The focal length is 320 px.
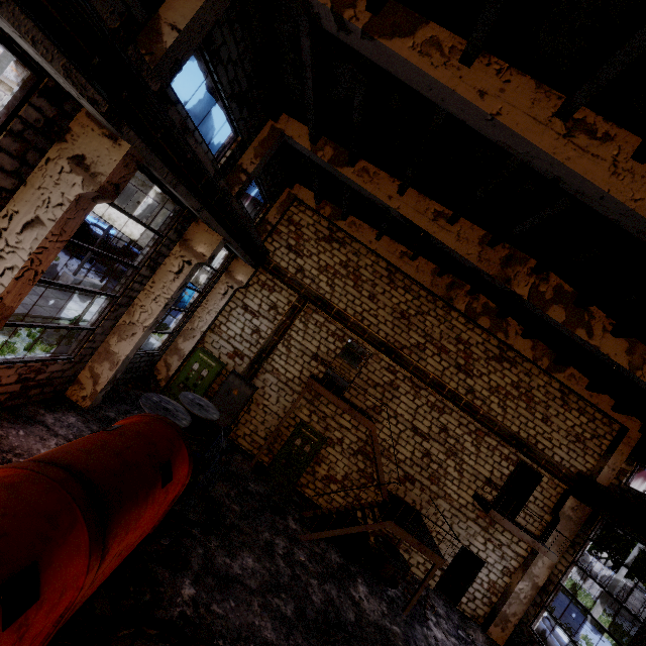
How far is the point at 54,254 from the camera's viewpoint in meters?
5.32

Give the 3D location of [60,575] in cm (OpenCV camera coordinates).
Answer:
(-307, 295, 377)

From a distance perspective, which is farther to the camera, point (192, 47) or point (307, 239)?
point (307, 239)

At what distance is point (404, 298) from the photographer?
14094mm

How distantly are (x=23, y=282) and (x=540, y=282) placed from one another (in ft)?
38.9

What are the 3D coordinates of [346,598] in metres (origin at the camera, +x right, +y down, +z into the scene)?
(0.69, 8.03, 9.43)

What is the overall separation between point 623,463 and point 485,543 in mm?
6501

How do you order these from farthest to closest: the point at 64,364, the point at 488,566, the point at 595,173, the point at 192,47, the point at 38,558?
the point at 488,566, the point at 64,364, the point at 192,47, the point at 595,173, the point at 38,558

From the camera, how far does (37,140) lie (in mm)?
4852

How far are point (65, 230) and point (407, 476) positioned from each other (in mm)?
13979

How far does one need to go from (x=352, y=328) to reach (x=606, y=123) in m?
10.1

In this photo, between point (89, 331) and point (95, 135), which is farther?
point (89, 331)

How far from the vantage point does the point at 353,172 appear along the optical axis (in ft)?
31.5

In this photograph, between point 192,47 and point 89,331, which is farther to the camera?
point 89,331

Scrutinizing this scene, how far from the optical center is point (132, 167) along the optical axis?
532cm

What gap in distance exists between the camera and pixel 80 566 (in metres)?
4.08

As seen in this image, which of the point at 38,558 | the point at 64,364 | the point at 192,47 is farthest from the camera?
the point at 64,364

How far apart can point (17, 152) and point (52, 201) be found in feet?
2.36

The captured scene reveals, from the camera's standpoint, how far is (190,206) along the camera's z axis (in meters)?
7.57

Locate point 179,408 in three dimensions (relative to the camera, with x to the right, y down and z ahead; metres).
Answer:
(-4.41, 2.62, 9.91)

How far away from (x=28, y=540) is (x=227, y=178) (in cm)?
907

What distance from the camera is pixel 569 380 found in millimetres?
13422

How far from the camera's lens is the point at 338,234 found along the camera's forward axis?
14.3 metres
